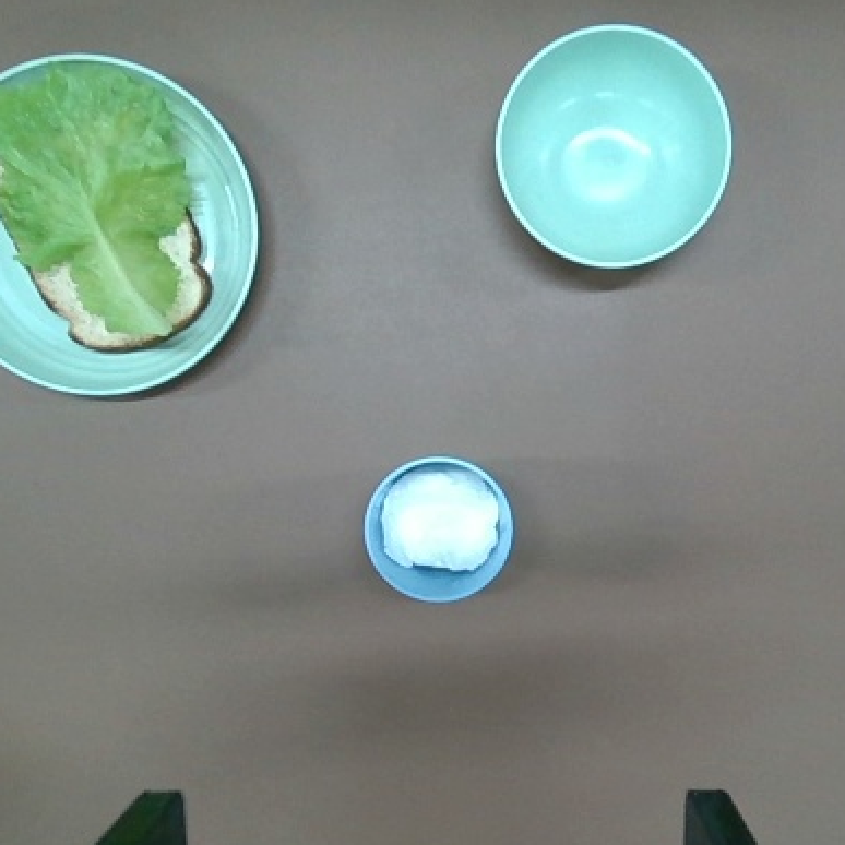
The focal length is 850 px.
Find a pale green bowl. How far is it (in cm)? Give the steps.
Location: (612, 140)
Endpoints: (613, 25), (613, 267)
Span in pixels = 267 - 25 = 242 px
Physical span ≈ 13.6 cm
Distance from the camera = focal length · physical span / span in pixels = 850 · 13.6 / 242 = 47.8 cm
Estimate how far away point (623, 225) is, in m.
0.52
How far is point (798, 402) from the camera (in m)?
0.55
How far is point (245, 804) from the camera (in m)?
0.57
